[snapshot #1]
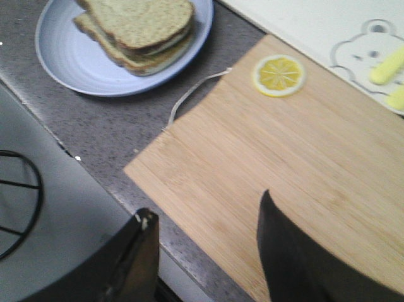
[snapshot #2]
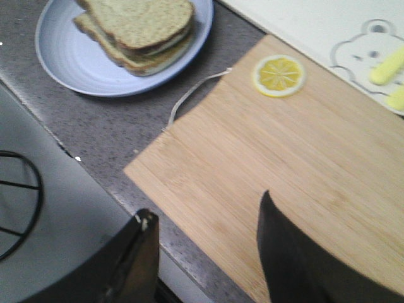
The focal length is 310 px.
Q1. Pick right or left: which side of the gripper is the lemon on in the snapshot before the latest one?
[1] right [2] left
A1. 1

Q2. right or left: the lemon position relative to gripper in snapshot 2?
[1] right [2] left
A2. 1

